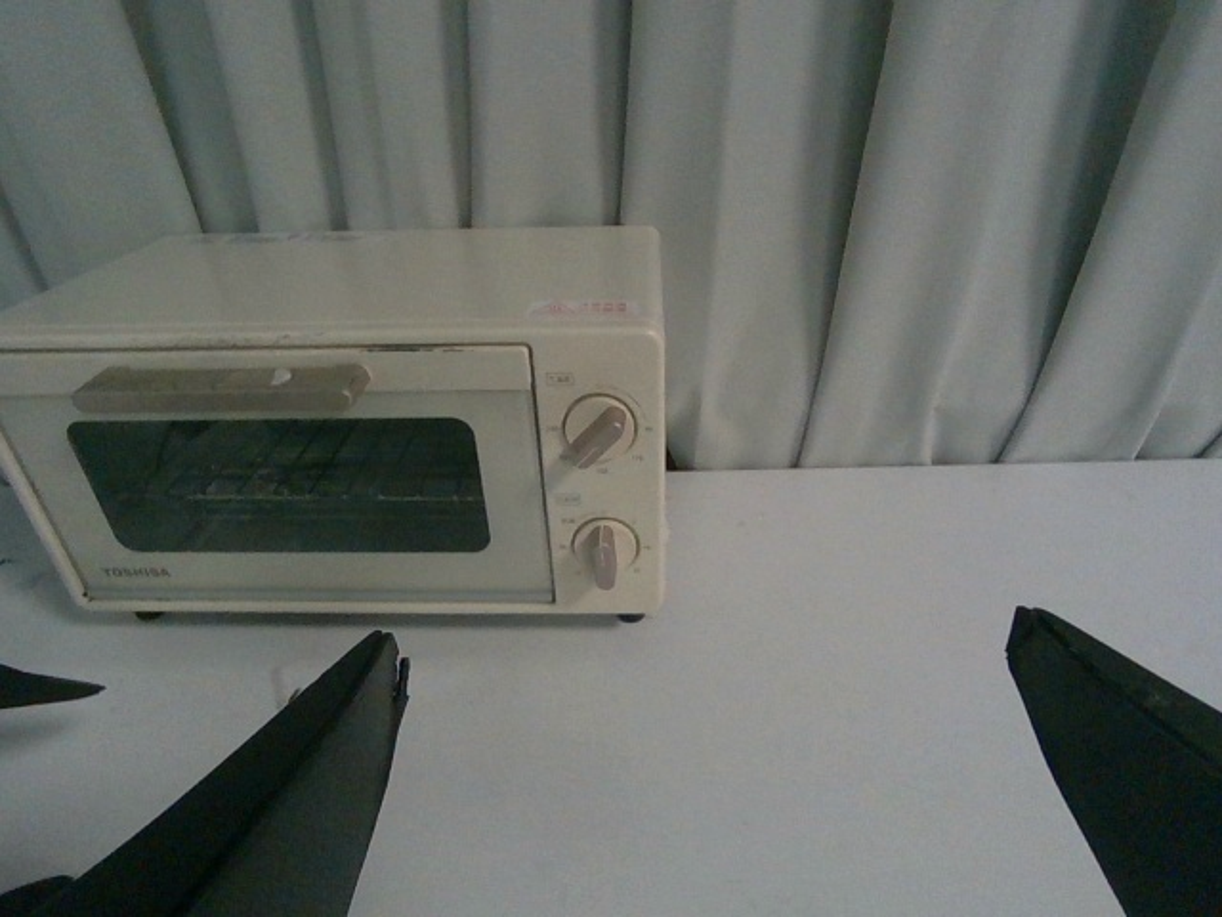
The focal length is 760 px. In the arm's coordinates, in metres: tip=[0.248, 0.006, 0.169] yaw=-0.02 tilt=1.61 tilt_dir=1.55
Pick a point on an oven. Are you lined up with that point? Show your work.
Oven: at (344, 440)
Going straight down, the gripper lands: below the image
Error right in the image ≈ -0.156 m
Error up in the image ≈ 0.286 m
Image right, in the arm's axes = (cos(yaw), sin(yaw)) = (cos(-0.02), sin(-0.02)) = (1.000, -0.020)
Image up, in the arm's axes = (-sin(yaw), cos(yaw)) = (0.020, 1.000)
Move = error right * image right + error up * image up = -0.156 * (1.000, -0.020) + 0.286 * (0.020, 1.000) = (-0.150, 0.289) m
Target = tip + move = (0.248, 0.006) + (-0.150, 0.289) = (0.098, 0.295) m
Distance to move = sqrt((-0.150)^2 + 0.289^2) = 0.326 m
Lined up (within 0.02 m)? 0.326 >= 0.02, so no
